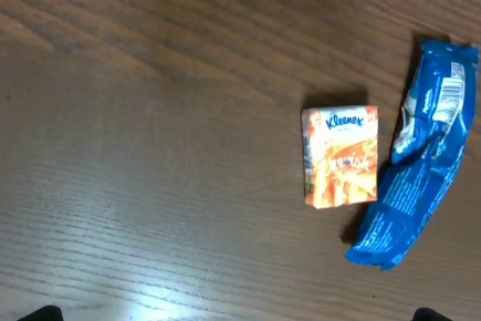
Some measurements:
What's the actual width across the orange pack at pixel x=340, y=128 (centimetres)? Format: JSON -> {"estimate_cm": 5.5}
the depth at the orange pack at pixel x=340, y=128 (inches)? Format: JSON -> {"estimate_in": 10.2}
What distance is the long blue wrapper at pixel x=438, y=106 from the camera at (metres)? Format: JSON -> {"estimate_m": 0.270}
